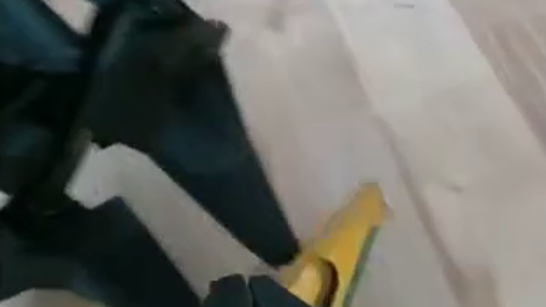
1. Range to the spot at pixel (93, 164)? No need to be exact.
~28 cm
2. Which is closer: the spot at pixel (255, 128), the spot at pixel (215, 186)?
The spot at pixel (215, 186)
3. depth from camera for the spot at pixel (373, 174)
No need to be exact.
~23 cm
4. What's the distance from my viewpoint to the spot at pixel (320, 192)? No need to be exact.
~23 cm
